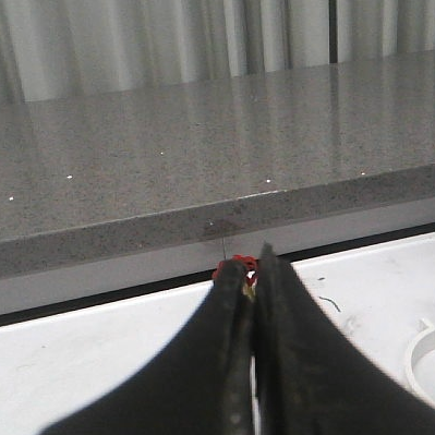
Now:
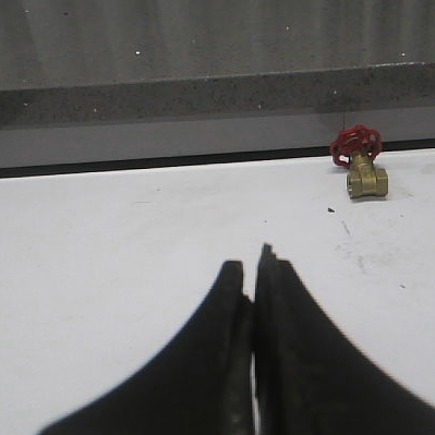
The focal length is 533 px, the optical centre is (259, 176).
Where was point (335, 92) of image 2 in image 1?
[211, 223]
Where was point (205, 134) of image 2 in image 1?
[88, 277]
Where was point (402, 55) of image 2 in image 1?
[268, 181]
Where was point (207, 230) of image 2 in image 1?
[97, 390]
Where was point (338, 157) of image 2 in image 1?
hidden
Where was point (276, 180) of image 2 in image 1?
[163, 317]
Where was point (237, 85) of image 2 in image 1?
[116, 229]
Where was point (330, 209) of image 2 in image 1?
hidden
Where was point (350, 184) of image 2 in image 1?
hidden
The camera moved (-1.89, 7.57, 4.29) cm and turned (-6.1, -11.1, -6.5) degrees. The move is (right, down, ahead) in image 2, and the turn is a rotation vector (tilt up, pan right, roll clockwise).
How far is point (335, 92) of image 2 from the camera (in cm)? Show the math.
Same point in image 1: (211, 223)
Lens distortion: small
Corrected for the turn = (211, 223) rotated by (6.1, 11.1, 6.5) degrees = (313, 166)
Disparity in y = 166 - 92 = 74 px
Pixels from centre = 166 - 176 = -10 px
Depth = (focal length * move down - pixels from centre * move ahead) / disparity = (533 * 7.57 - (-10) * 4.29) / 74 = (4034.81 - (-42.9)) / 74 = 4077.71 / 74 = 55.1 cm
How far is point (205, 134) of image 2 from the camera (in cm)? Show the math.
Same point in image 1: (88, 277)
Lens distortion: small
Corrected for the turn = (88, 277) rotated by (6.1, 11.1, 6.5) degrees = (191, 203)
Disparity in y = 203 - 134 = 69 px
Pixels from centre = 203 - 176 = 27 px
Depth = (focal length * move down - pixels from centre * move ahead) / disparity = (533 * 7.57 - 27 * 4.29) / 69 = (4034.81 - 115.83) / 69 = 3918.98 / 69 = 56.8 cm
